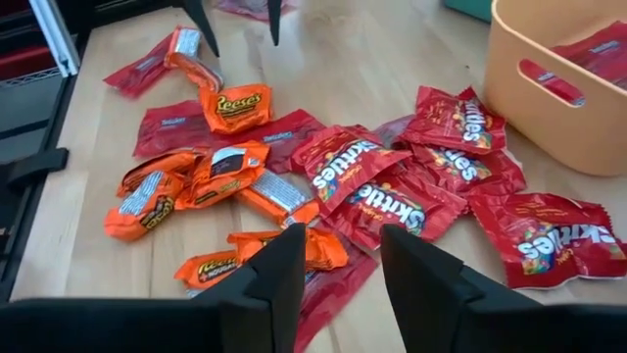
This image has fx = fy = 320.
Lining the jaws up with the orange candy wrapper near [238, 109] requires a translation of 8.2 cm left and 1.1 cm up.
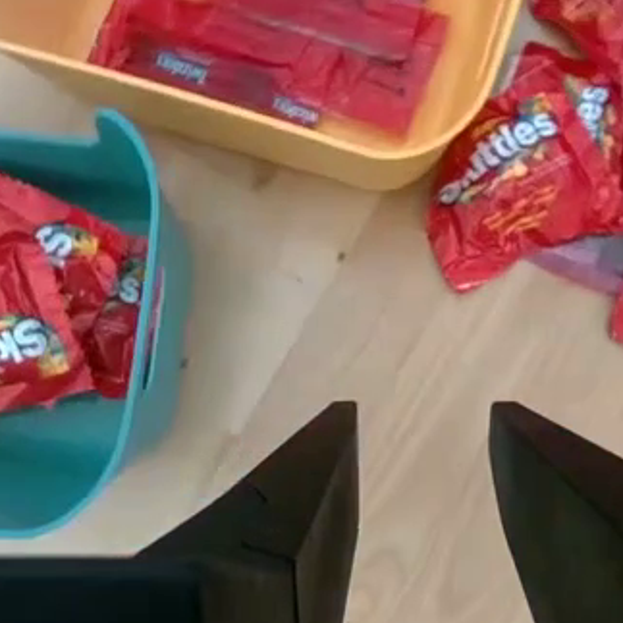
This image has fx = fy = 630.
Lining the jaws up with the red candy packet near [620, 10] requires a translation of 10.1 cm right and 9.4 cm up.
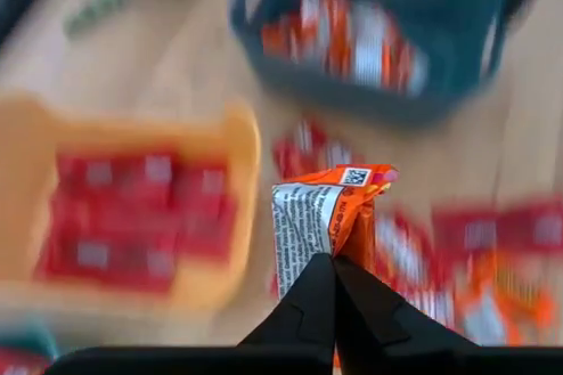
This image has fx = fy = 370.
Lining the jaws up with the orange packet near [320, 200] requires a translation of 0.5 cm left and 2.0 cm up.
